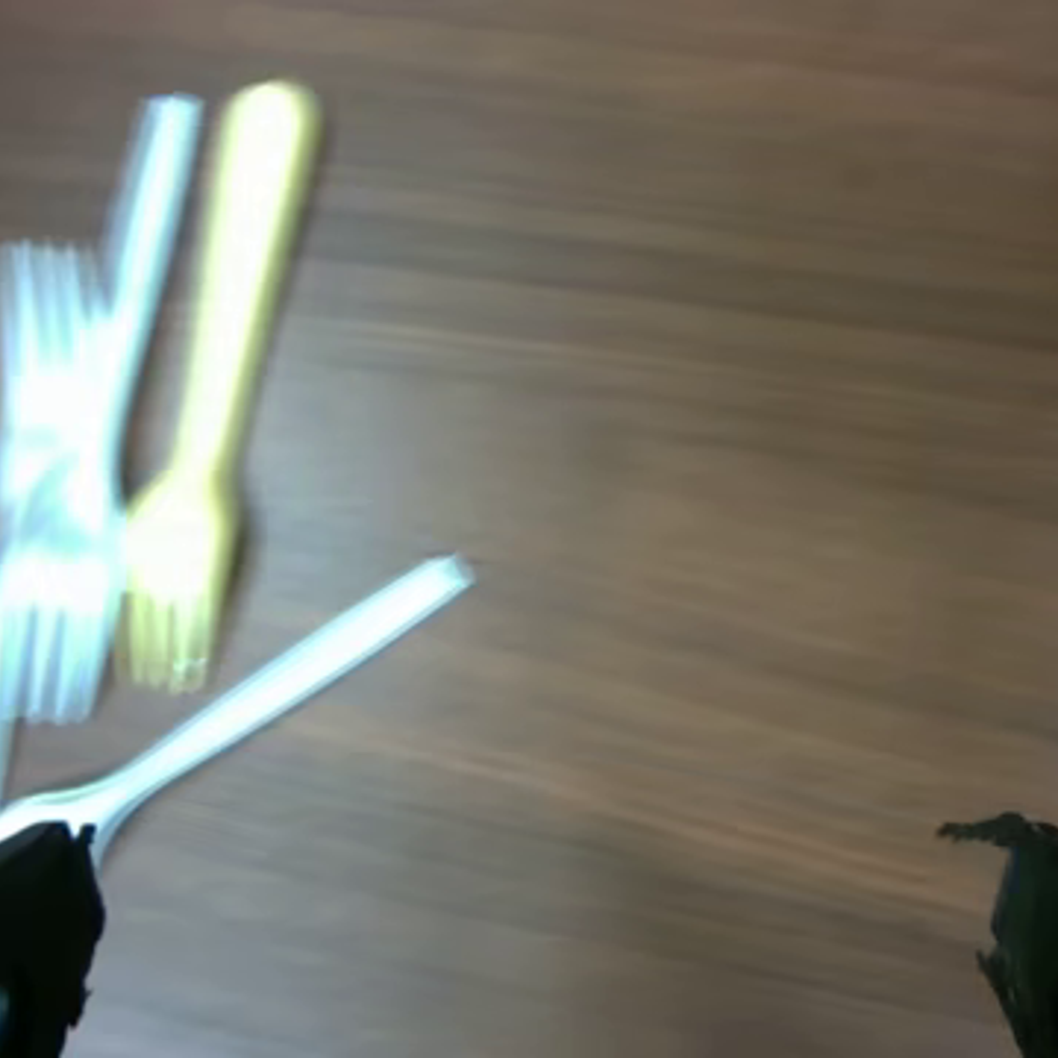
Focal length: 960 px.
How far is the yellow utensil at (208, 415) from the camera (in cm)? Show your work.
True size ≈ 16.3 cm
Endpoints: (146, 684), (286, 83)
Size in pixels = √((286 − 146)² + (684 − 83)²) = 617 px
Distance from the camera = focal length × true size / size in pixels = 960 × 16.3 / 617 = 25.4 cm
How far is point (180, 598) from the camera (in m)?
0.24
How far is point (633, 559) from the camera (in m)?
0.24
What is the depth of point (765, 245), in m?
0.24
